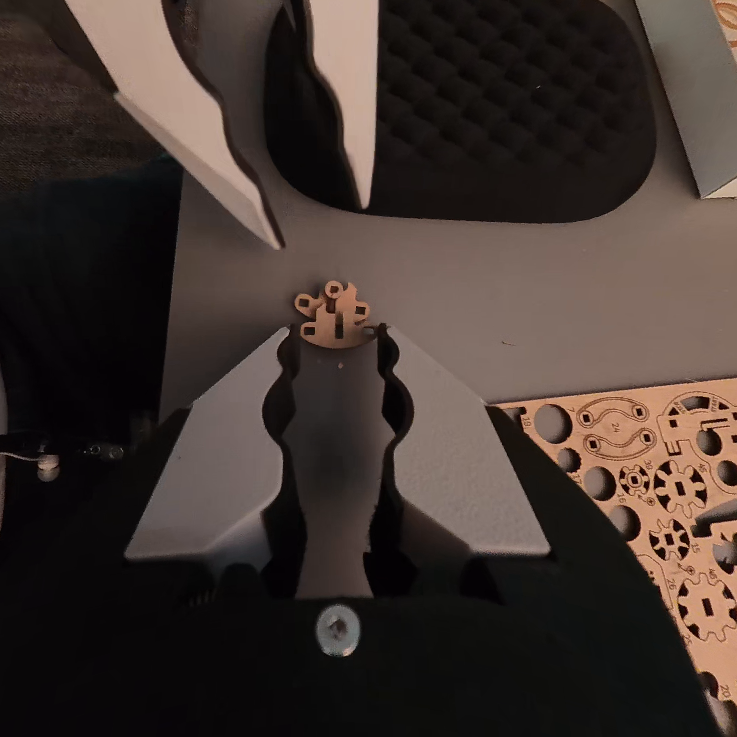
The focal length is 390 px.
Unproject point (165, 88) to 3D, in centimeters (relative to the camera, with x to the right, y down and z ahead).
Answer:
(-5.3, -7.4, 9.6)

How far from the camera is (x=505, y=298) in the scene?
0.575ft

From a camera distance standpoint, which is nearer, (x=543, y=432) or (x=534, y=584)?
(x=534, y=584)

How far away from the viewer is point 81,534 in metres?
0.063

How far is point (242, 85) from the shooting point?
18.0cm

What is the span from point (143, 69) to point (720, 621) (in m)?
0.259

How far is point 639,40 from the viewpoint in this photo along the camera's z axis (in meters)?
0.219

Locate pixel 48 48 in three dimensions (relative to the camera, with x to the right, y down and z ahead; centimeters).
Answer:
(-86.6, -86.4, 96.8)

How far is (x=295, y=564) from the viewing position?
0.141 m

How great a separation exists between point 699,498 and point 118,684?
20.2cm

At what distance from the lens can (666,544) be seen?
157 mm

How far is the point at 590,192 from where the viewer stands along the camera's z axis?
0.574ft

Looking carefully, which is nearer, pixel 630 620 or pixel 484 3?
pixel 630 620

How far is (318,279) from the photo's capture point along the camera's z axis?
16.5 centimetres

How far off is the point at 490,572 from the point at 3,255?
372mm

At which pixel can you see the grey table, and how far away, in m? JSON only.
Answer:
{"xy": [531, 280], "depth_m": 0.179}

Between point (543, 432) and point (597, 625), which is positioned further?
point (543, 432)

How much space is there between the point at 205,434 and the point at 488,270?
14.2 centimetres

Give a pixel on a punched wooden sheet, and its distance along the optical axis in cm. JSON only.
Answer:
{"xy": [680, 524], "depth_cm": 16.0}
